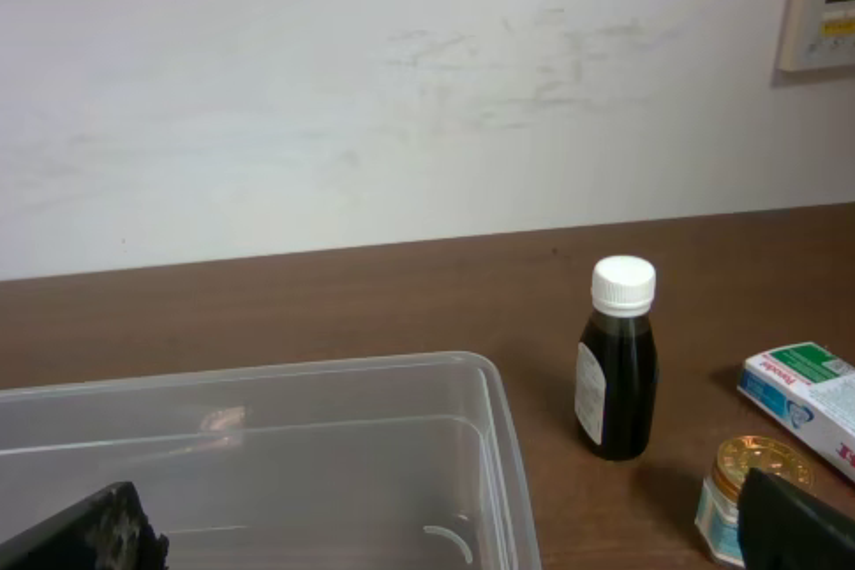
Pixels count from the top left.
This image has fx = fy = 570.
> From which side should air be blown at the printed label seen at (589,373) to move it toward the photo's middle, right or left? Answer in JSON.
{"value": "right"}
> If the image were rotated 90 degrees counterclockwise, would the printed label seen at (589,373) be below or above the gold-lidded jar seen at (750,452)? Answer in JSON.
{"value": "below"}
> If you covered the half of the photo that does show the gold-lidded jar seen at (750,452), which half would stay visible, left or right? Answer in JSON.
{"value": "left"}
